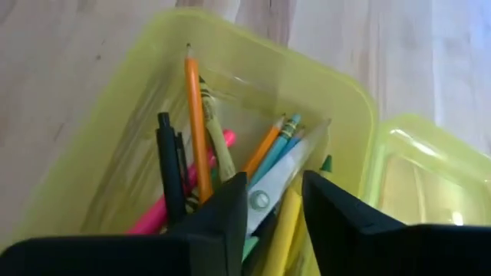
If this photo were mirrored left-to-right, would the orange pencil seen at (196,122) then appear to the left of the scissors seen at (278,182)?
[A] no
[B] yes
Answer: [A] no
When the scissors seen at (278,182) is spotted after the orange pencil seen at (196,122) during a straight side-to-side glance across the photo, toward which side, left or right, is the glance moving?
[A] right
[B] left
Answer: [A] right
